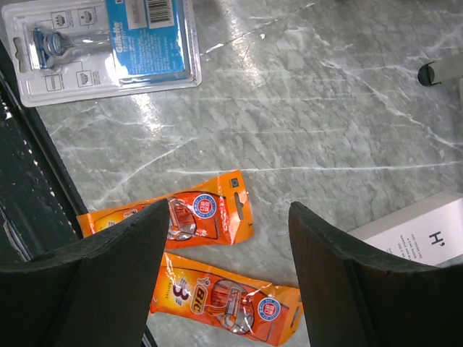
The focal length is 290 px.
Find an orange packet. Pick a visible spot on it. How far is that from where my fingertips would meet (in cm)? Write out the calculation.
Where the fingertips would meet: pixel (226, 207), depth ≈ 14.9 cm
Orange packet: pixel (261, 311), depth ≈ 30.9 cm
Forward = object depth − fingertip depth = 30.9 − 14.9 = 16.0 cm
Right of the fingertips ≈ 3.2 cm
Down from the fingertips ≈ 13.4 cm
Distance = √(forward² + right² + down²) = √(16.0² + 3.2² + 13.4²) = 21.1 cm
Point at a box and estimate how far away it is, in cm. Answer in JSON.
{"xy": [423, 233], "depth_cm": 28.4}
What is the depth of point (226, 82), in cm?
30.0
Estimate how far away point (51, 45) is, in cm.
28.4
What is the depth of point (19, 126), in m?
0.311
